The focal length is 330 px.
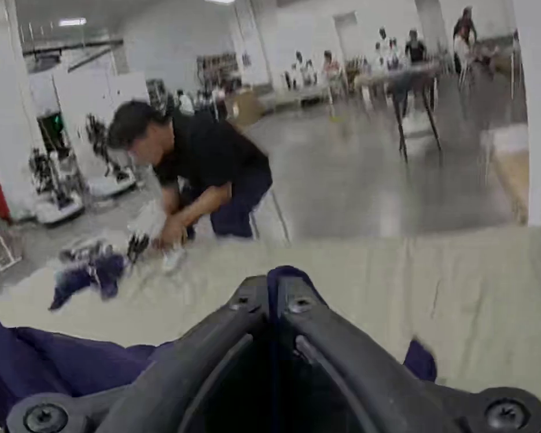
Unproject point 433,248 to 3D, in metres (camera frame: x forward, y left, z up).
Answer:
(0.871, -0.459, -0.109)

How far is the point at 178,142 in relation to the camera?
1.33 meters

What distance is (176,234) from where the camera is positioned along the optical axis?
1.30m

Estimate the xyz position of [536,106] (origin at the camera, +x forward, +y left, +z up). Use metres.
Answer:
(0.886, -0.964, 0.334)

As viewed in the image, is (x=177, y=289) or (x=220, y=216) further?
(x=220, y=216)

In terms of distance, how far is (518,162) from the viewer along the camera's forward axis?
2.04 metres

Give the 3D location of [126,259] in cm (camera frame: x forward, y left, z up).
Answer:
(129.2, 59.0, -19.9)

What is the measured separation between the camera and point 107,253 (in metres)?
1.28

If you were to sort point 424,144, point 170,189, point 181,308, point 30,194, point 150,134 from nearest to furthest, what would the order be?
point 181,308, point 150,134, point 170,189, point 424,144, point 30,194

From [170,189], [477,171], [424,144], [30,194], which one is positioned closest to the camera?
[170,189]

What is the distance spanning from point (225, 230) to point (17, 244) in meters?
3.35

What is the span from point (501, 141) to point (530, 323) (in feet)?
8.83

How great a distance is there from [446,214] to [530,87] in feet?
3.71

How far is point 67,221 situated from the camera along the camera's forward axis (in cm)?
369.5

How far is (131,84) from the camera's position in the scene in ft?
18.80

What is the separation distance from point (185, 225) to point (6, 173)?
4.07 m

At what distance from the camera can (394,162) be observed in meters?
3.03

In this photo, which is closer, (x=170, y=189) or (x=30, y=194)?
(x=170, y=189)

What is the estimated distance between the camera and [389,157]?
10.660ft

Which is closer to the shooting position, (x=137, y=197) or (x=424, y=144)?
(x=424, y=144)

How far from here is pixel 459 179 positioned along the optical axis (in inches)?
89.79

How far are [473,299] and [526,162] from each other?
2.07m

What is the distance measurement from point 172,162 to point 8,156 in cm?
395.1
